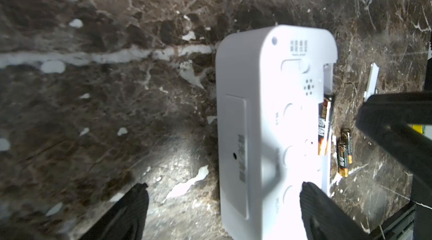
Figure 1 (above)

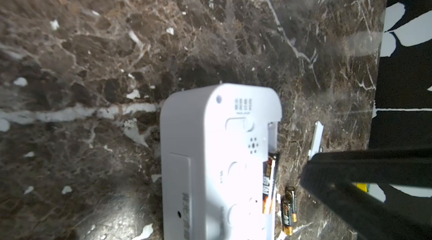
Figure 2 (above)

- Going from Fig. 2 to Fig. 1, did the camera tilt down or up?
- Down.
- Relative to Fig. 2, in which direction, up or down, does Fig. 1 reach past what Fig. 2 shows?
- Down.
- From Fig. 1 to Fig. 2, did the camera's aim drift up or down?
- Up.
